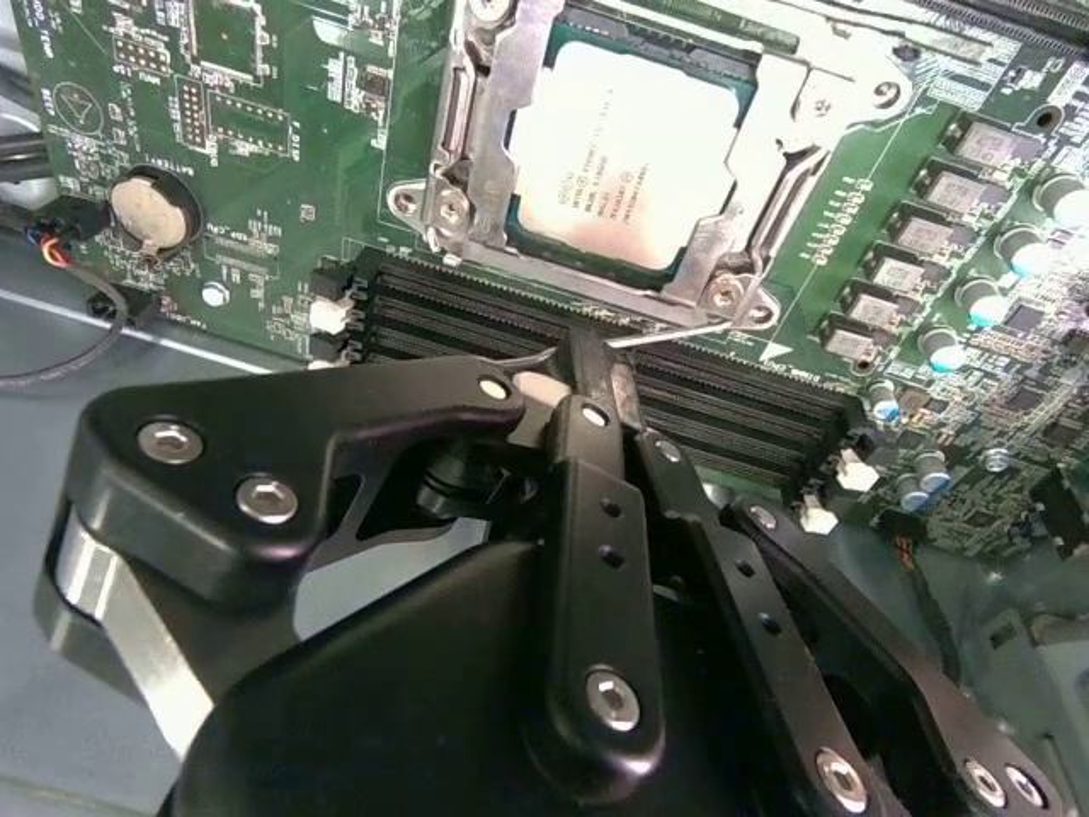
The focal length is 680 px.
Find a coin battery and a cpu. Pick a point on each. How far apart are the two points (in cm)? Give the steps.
Coin battery: at (155, 208), depth ≈ 17.7 cm
Cpu: at (628, 157), depth ≈ 14.7 cm
Gap across the image ≈ 12.1 cm
Depth gap = 17.7 − 14.7 = 3.0 cm
Straight-line distance = √(gap across the image² + depth gap²) = √(12.1² + 3.0²) = 12.5 cm
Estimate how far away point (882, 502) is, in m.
0.213
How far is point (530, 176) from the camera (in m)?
0.154
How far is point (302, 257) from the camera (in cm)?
18.7
